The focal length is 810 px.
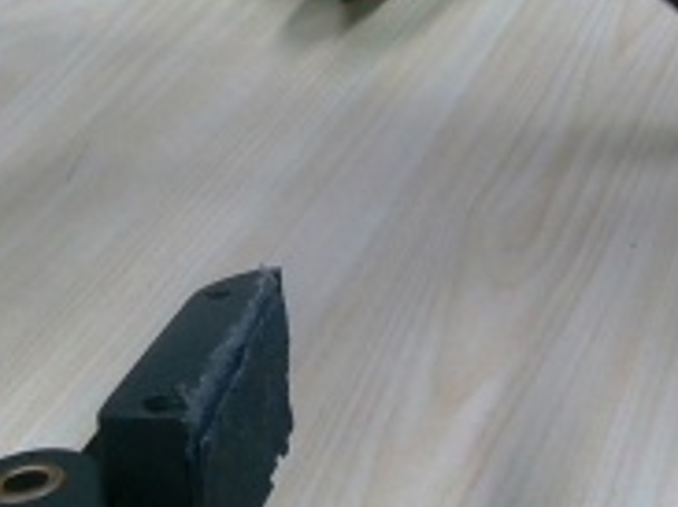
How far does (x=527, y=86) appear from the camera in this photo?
0.833 feet

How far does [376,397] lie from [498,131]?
0.327ft

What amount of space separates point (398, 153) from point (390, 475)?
0.10 metres

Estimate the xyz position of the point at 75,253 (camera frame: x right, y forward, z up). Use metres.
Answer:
(-0.065, 0.211, 0.000)

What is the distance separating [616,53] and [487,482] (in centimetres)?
16.6

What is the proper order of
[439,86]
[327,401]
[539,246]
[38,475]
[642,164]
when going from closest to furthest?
[38,475] → [327,401] → [539,246] → [642,164] → [439,86]

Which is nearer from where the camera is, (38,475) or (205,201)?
(38,475)

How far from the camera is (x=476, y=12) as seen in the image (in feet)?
0.92

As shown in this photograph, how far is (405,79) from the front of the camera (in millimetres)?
257

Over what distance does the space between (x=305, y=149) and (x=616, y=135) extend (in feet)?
0.31

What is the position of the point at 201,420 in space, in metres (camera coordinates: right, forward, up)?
(-0.012, 0.072, -0.015)

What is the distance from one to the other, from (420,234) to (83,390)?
9.0 centimetres

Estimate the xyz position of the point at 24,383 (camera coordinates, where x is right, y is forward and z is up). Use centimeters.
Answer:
(-6.9, 18.7, -2.9)

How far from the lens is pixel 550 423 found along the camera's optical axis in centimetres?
17.6

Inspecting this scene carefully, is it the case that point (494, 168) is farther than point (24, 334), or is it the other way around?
point (494, 168)

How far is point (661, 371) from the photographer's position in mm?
184

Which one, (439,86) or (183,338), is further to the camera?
(439,86)

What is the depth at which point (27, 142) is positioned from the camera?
238 mm

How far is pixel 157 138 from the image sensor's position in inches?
9.40

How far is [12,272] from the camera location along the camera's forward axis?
8.19 inches

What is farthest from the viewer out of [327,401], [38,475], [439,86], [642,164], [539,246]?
[439,86]

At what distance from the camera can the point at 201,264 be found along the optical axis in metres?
0.21

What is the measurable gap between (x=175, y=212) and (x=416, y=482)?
9.8cm
